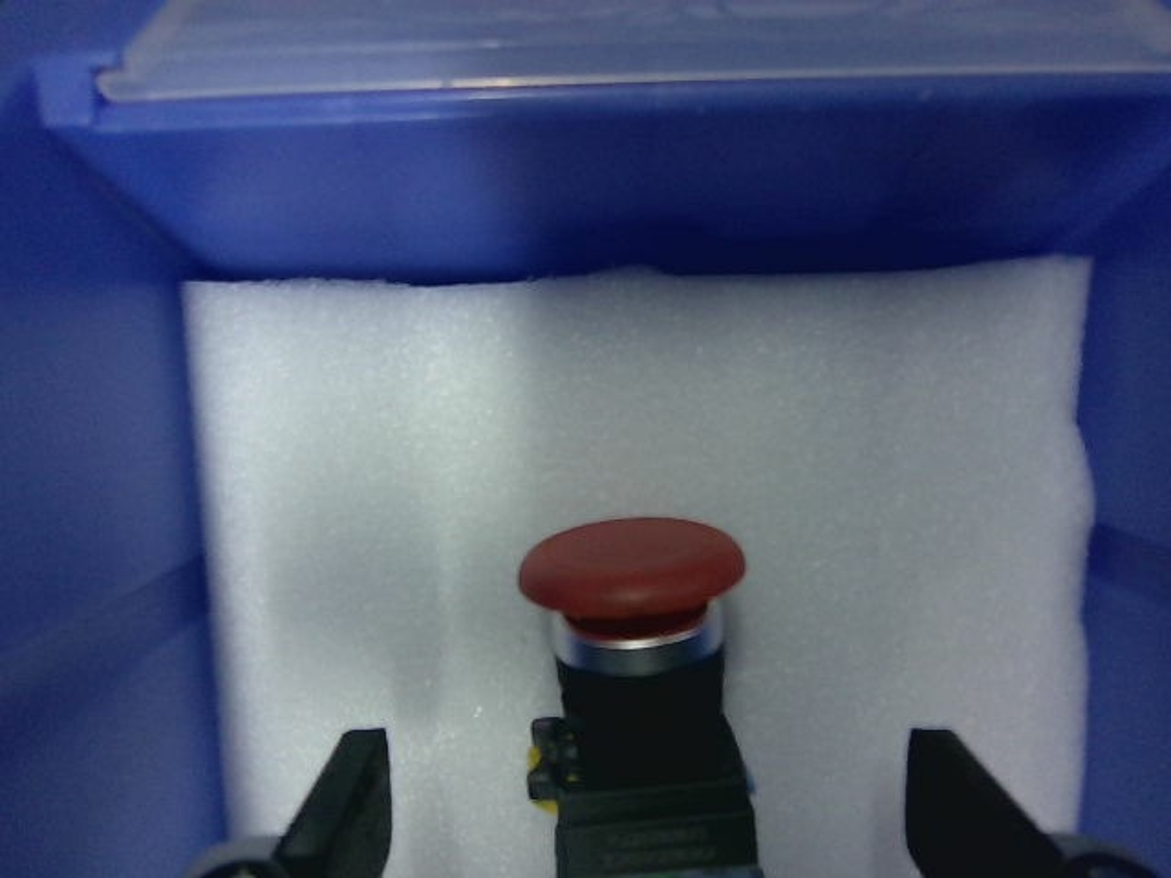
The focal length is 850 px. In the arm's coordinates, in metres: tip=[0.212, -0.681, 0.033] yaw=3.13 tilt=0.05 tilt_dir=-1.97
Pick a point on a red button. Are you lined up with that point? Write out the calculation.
Red button: pixel (628, 567)
Going straight down, the gripper lands at: (656, 746)
Error right in the image: about -0.004 m
Error up in the image: about 0.037 m
Image right, in the arm's axes = (cos(yaw), sin(yaw)) = (cos(3.13), sin(3.13)) = (-1.000, 0.012)
Image up, in the arm's axes = (-sin(yaw), cos(yaw)) = (-0.012, -1.000)
Move = error right * image right + error up * image up = -0.004 * (-1.000, 0.012) + 0.037 * (-0.012, -1.000) = (0.004, -0.037) m
New position = tip + move = (0.212, -0.681) + (0.004, -0.037) = (0.216, -0.718) m
Length of the move = sqrt(0.004^2 + (-0.037)^2) = 0.037 m
Lined up (within 0.02 m)? 0.037 >= 0.02, so no
